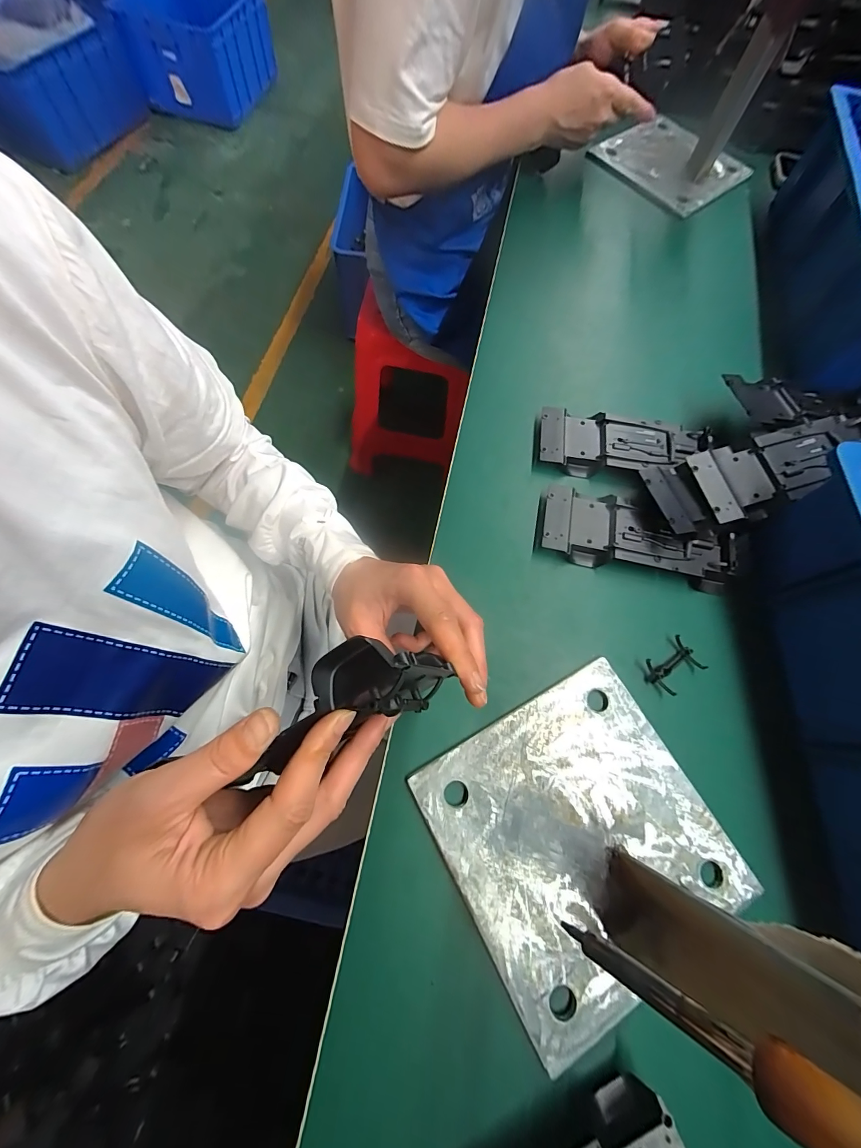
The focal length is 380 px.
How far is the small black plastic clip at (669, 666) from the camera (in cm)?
33.6
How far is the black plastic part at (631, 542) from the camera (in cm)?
37.1
